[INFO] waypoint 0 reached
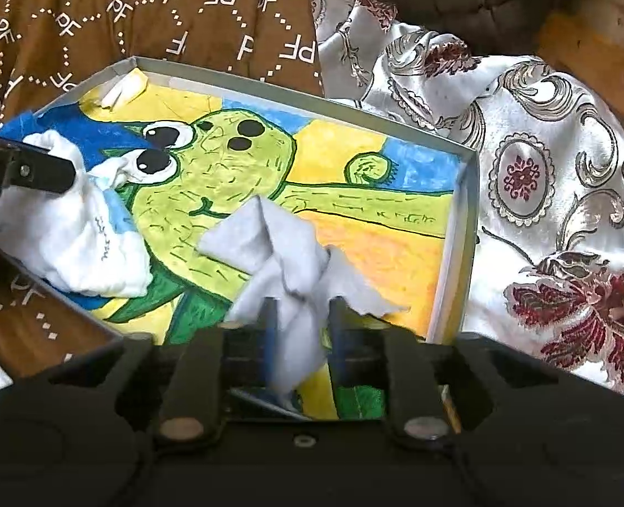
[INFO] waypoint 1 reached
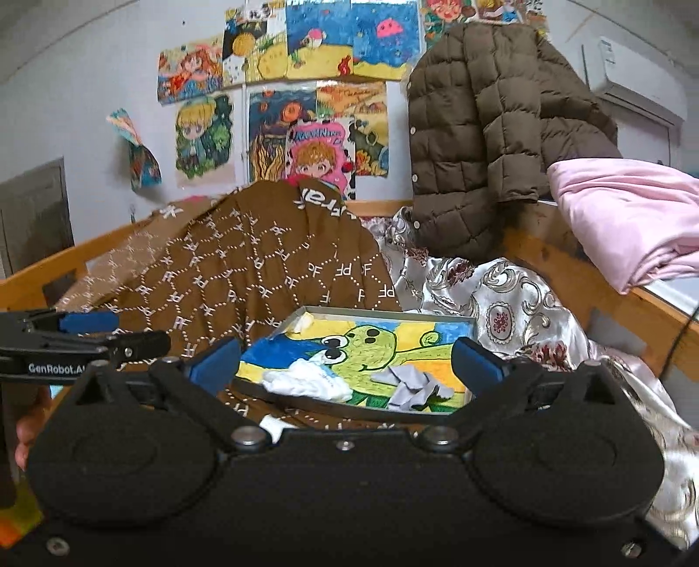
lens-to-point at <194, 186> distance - 1136 millimetres
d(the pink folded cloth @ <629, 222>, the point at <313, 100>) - 1103 millimetres
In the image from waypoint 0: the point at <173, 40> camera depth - 328 millimetres
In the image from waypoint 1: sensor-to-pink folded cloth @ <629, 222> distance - 393 millimetres
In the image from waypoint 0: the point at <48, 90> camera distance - 304 millimetres
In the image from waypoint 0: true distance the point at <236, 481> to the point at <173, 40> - 378 millimetres
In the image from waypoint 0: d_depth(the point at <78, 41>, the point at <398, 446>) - 256 millimetres
